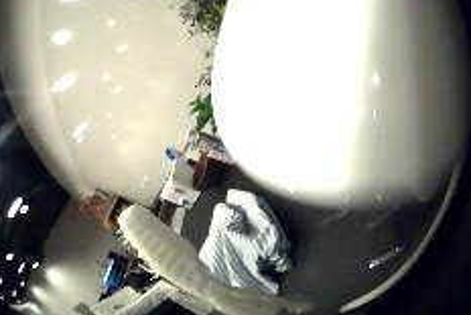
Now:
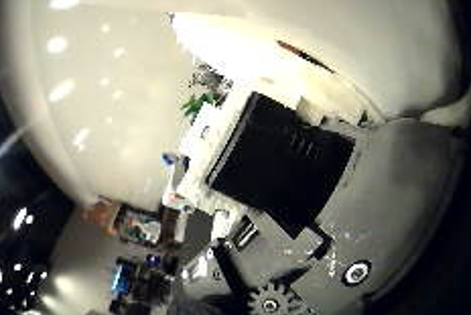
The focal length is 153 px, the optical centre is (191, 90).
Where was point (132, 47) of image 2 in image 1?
[138, 44]
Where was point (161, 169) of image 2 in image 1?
[160, 166]
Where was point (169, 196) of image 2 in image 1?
[169, 190]
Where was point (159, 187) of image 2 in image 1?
[157, 183]
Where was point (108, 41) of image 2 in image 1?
[112, 37]
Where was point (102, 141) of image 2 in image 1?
[102, 134]
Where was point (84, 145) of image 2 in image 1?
[83, 138]
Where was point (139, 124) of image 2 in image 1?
[140, 119]
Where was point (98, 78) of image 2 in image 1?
[100, 72]
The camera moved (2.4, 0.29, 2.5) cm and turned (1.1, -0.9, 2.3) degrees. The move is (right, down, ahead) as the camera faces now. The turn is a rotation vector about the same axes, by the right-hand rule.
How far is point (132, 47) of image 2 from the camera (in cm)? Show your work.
Same point in image 1: (138, 44)
Lens distortion: small
Without the rotation = (138, 44) rotated by (-1.1, 0.9, -2.3) degrees = (139, 50)
Parallax in x = 139 - 132 = 7 px, too small to triangulate
Depth ≈ 66.9 cm
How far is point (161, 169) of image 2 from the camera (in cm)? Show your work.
Same point in image 1: (160, 166)
Lens distortion: too large to triangulate
Depth ≈ 112.0 cm
